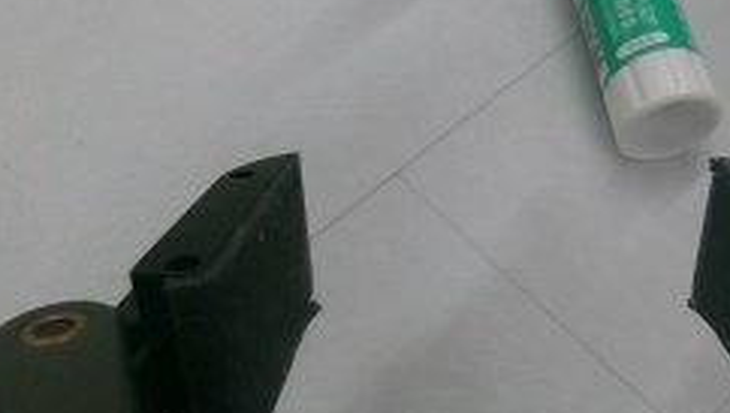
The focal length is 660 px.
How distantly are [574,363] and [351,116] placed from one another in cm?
8.7

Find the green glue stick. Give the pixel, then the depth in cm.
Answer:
(628, 31), 15.3 cm

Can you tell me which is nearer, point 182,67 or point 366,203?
point 366,203

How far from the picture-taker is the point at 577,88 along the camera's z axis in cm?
17.5

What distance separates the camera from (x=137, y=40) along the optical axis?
20.2cm

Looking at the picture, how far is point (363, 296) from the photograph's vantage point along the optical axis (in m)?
0.152

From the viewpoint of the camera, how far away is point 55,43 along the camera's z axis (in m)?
0.205

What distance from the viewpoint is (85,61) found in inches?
7.86

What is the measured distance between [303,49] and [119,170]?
5.9 cm

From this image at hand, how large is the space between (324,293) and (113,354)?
0.263 feet

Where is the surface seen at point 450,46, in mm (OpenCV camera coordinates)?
(25, -45, 188)

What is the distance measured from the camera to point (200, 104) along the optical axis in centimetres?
18.7

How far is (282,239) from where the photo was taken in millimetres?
101

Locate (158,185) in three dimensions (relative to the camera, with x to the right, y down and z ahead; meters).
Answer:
(-0.051, -0.005, 0.175)

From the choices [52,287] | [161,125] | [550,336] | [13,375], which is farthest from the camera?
[161,125]

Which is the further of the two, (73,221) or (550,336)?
(73,221)

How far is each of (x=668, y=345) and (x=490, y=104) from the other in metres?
0.078

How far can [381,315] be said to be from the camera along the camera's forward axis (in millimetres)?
149
